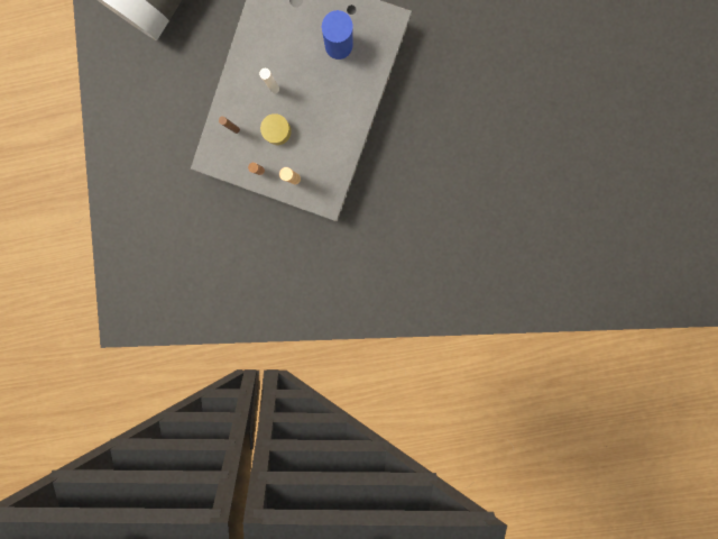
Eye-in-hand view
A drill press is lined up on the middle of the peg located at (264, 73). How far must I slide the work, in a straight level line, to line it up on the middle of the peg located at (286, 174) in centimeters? 5.9
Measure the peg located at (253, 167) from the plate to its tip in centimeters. 2.9
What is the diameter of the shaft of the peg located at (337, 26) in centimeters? 1.8
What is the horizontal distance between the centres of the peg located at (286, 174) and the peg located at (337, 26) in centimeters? 8.9
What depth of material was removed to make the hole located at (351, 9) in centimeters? 0.9
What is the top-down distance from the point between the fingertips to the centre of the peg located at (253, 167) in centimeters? 7.4
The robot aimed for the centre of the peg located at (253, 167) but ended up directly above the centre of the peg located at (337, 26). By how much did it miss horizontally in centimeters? 9.4
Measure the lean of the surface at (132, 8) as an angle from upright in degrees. 55
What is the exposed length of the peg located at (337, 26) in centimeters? 4.3
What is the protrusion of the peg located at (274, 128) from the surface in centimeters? 1.6
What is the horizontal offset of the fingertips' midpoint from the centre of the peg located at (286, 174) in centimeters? 5.9
